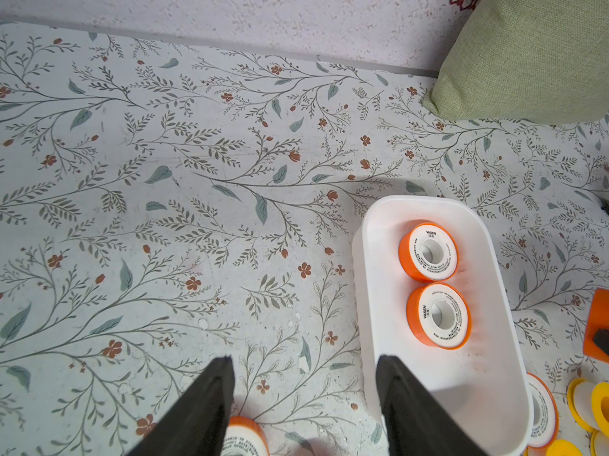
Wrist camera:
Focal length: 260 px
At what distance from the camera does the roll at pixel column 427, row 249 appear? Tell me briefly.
That's 32.4 centimetres.
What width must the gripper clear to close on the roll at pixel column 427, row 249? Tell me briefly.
I'd put it at 7.4 centimetres.
